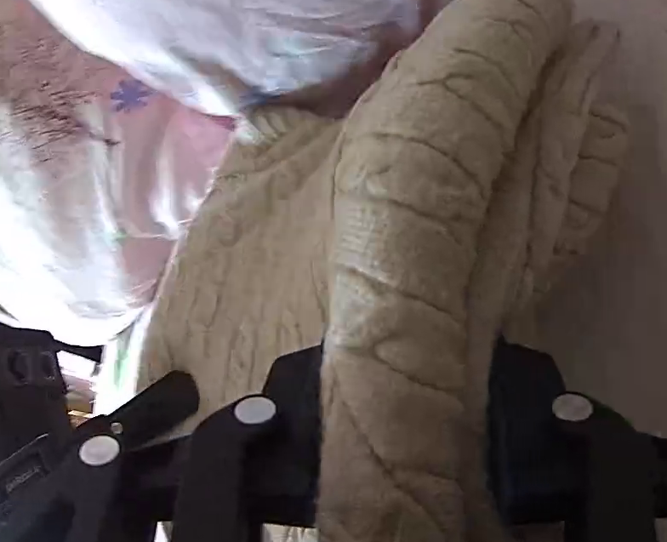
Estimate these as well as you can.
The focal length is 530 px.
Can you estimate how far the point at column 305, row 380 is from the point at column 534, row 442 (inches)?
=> 1.6
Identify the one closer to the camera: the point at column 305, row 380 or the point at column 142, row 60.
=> point at column 305, row 380
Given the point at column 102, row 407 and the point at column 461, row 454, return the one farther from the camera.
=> point at column 102, row 407
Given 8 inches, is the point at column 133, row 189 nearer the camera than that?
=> no
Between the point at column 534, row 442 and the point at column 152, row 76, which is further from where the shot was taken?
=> point at column 152, row 76
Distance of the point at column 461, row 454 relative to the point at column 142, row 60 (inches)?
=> 8.9
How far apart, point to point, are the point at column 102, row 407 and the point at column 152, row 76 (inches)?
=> 24.7
